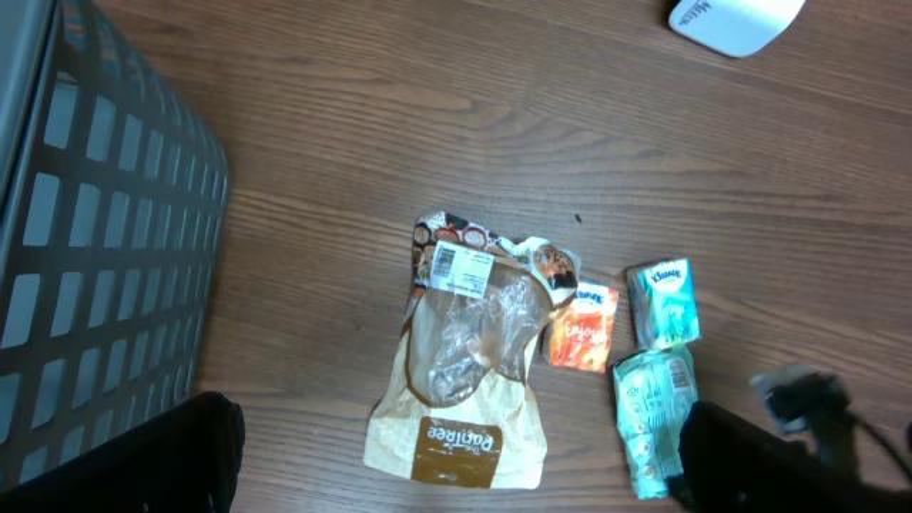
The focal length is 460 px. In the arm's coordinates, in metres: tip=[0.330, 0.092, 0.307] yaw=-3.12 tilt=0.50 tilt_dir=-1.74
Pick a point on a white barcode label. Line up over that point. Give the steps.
White barcode label: at (460, 270)
Where the gripper would land: (419, 310)
Gap right in the picture ≈ 0.033 m
Gap up in the picture ≈ 0.034 m
Picture right, in the arm's axes = (cos(yaw), sin(yaw)) = (cos(-3.12), sin(-3.12)) = (-1.000, -0.022)
Picture up, in the arm's axes = (-sin(yaw), cos(yaw)) = (0.022, -1.000)
Move = gap right × picture right + gap up × picture up = 0.033 × (-1.000, -0.022) + 0.034 × (0.022, -1.000) = (-0.032, -0.035) m
Goal = tip + move = (0.330, 0.092) + (-0.032, -0.035) = (0.298, 0.057) m
Length of the move = √((-0.032)² + (-0.035)²) = 0.047 m
Lined up to begin with (within 0.02 m)? 0.047 ≥ 0.02, so no
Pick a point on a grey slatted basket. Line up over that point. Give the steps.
Grey slatted basket: at (116, 166)
Where the gripper would land: (419, 310)
Gap right in the picture ≈ -0.142 m
Gap up in the picture ≈ 0.078 m
Picture right, in the arm's axes = (cos(yaw), sin(yaw)) = (cos(-3.12), sin(-3.12)) = (-1.000, -0.022)
Picture up, in the arm's axes = (-sin(yaw), cos(yaw)) = (0.022, -1.000)
Move = gap right × picture right + gap up × picture up = -0.142 × (-1.000, -0.022) + 0.078 × (0.022, -1.000) = (0.144, -0.075) m
Goal = tip + move = (0.330, 0.092) + (0.144, -0.075) = (0.474, 0.017) m
Length of the move = √(0.144² + (-0.075)²) = 0.162 m
Lined up to begin with (within 0.02 m)? 0.162 ≥ 0.02, so no
